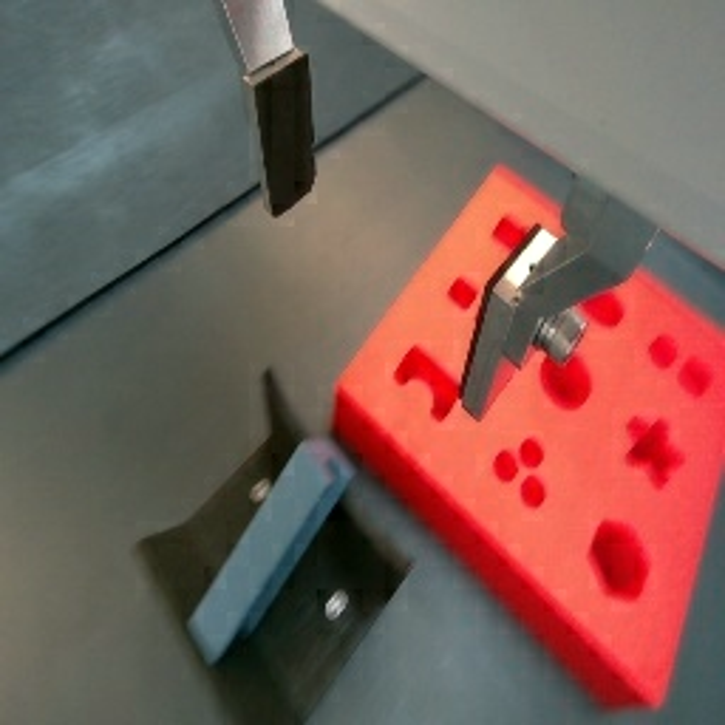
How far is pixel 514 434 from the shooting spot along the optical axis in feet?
0.961

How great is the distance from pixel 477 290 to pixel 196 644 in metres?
0.259

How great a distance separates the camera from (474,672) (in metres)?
0.279

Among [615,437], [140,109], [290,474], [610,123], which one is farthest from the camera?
[140,109]

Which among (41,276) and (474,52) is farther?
(41,276)

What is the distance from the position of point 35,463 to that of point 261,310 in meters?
0.180

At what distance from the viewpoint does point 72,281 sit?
0.345 m

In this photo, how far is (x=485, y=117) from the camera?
0.510 m

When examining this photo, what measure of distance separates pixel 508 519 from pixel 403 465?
69 millimetres

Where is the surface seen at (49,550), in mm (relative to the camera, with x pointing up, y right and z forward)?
(-91, -196, 282)

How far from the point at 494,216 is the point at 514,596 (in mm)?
225

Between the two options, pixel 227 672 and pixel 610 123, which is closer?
pixel 610 123

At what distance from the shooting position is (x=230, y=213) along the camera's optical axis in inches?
16.17

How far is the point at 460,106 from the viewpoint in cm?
51.3

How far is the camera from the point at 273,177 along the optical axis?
155 mm

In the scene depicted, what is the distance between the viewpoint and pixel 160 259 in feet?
1.251

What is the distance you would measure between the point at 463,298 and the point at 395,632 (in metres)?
0.190

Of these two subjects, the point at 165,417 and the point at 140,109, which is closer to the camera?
the point at 165,417

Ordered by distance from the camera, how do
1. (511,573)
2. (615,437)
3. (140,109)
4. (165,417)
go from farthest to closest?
1. (140,109)
2. (165,417)
3. (615,437)
4. (511,573)

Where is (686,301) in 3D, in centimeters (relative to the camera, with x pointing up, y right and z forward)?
(4.4, 32.3, 42.5)

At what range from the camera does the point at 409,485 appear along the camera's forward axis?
29.9 cm

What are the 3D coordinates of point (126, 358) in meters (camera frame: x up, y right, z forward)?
(0.003, -0.177, 0.341)

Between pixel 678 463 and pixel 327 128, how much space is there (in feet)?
1.235
